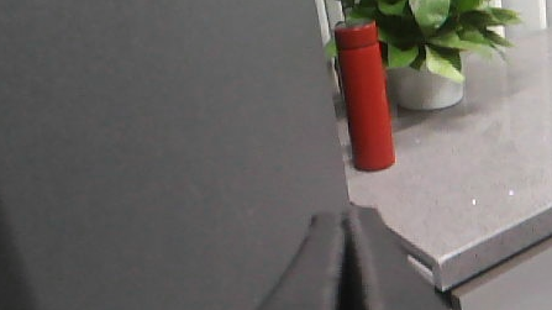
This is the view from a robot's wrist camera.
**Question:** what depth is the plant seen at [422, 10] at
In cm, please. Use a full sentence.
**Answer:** Measured from the camera, the plant seen at [422, 10] is 107.2 cm away.

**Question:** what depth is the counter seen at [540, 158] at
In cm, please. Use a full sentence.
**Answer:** Measured from the camera, the counter seen at [540, 158] is 92.7 cm away.

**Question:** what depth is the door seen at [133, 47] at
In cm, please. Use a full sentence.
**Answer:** Measured from the camera, the door seen at [133, 47] is 41.0 cm away.

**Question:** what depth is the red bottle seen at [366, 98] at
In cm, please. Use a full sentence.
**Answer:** Measured from the camera, the red bottle seen at [366, 98] is 95.9 cm away.

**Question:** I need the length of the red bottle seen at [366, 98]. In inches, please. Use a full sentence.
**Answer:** At full length, the red bottle seen at [366, 98] measures close to 9.5 in.

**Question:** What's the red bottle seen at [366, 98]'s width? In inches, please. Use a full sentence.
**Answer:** The real-world width of the red bottle seen at [366, 98] is close to 2.7 in.

